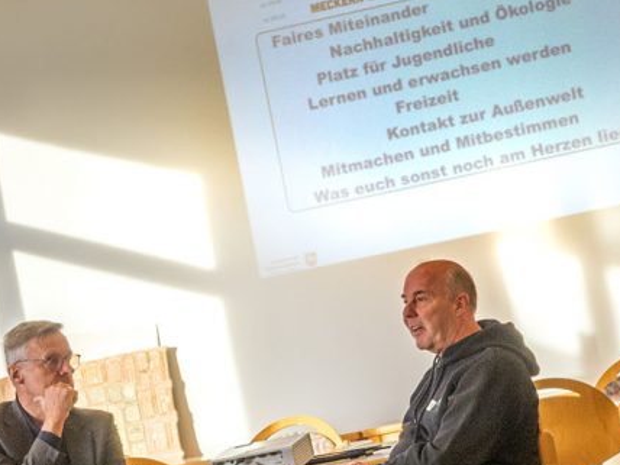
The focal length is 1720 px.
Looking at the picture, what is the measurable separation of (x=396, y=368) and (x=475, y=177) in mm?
1125

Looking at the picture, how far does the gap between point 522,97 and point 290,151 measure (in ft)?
4.27

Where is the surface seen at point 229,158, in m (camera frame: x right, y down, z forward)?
(-0.45, -0.41, 9.55)

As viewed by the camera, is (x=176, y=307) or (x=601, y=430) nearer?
(x=601, y=430)

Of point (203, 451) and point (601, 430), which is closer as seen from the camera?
point (601, 430)

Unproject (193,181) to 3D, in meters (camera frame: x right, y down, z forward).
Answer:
(-0.65, -0.28, 9.62)

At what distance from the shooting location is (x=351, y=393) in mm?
9433

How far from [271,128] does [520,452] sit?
4569 mm

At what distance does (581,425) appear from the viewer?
5.90 meters

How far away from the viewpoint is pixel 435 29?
30.1ft

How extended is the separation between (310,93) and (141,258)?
1.35 meters

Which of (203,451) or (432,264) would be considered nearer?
(432,264)

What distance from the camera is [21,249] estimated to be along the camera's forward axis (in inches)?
391

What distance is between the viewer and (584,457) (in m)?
5.86

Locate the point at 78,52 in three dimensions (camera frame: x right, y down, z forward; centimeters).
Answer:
(-132, -102, 978)

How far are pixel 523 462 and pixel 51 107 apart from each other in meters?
5.32

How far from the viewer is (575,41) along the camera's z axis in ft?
29.5

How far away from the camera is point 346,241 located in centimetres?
939

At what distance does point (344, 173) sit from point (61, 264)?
69.0 inches

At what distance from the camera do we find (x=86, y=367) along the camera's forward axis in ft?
31.8

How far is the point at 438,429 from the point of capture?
513 centimetres
